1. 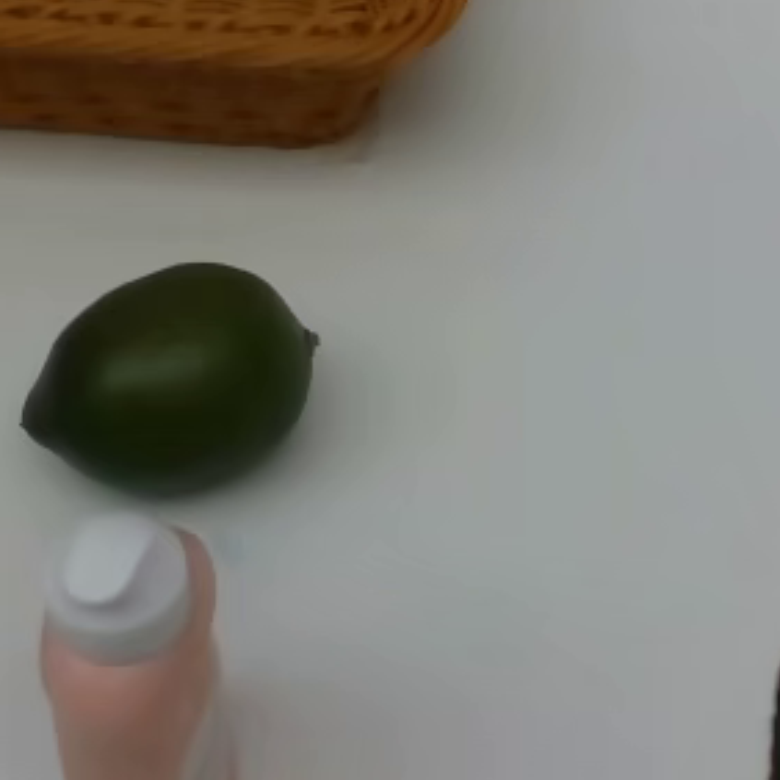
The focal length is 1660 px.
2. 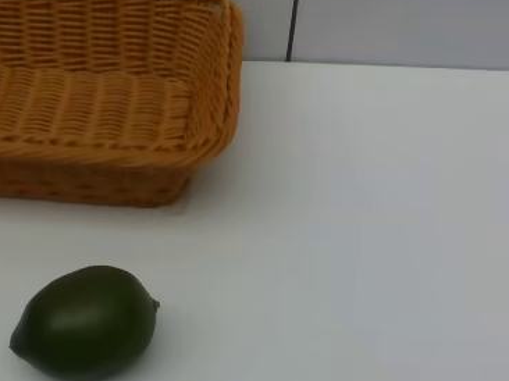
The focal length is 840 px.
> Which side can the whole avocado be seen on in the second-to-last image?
left
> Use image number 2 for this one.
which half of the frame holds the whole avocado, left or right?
left
